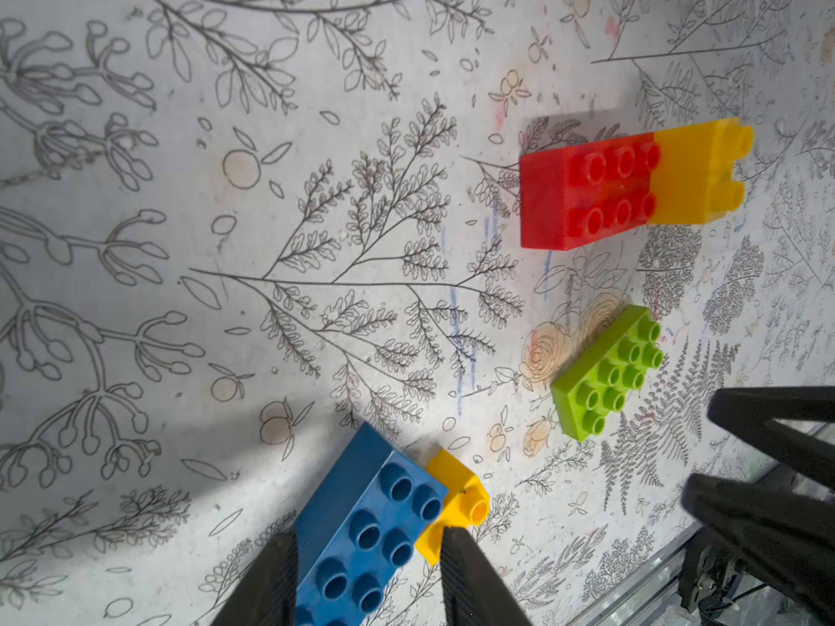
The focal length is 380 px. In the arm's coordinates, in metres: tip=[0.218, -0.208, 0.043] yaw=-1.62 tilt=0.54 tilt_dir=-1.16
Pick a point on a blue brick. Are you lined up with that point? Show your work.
Blue brick: pixel (367, 564)
Where the gripper would land: (327, 489)
Error right in the picture ≈ 0.009 m
Error up in the picture ≈ -0.023 m
Picture right, in the arm's axes = (cos(yaw), sin(yaw)) = (cos(-1.62), sin(-1.62)) = (-0.049, -0.999)
Picture up, in the arm's axes = (-sin(yaw), cos(yaw)) = (0.999, -0.049)
Move = error right × picture right + error up × picture up = 0.009 × (-0.049, -0.999) + (-0.023) × (0.999, -0.049) = (-0.023, -0.008) m
New position = tip + move = (0.218, -0.208) + (-0.023, -0.008) = (0.195, -0.216) m
Distance to move = √((-0.023)² + (-0.008)²) = 0.024 m
Lined up (within 0.02 m)? 0.024 ≥ 0.02, so no
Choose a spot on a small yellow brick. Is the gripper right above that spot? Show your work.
Small yellow brick: pixel (457, 503)
Where the gripper would land: (327, 489)
Error right in the picture ≈ 0.045 m
Error up in the picture ≈ -0.015 m
Picture right, in the arm's axes = (cos(yaw), sin(yaw)) = (cos(-1.62), sin(-1.62)) = (-0.049, -0.999)
Picture up, in the arm's axes = (-sin(yaw), cos(yaw)) = (0.999, -0.049)
Move = error right × picture right + error up × picture up = 0.045 × (-0.049, -0.999) + (-0.015) × (0.999, -0.049) = (-0.017, -0.044) m
New position = tip + move = (0.218, -0.208) + (-0.017, -0.044) = (0.201, -0.252) m
Distance to move = √((-0.017)² + (-0.044)²) = 0.047 m
Lined up (within 0.02 m)? 0.047 ≥ 0.02, so no
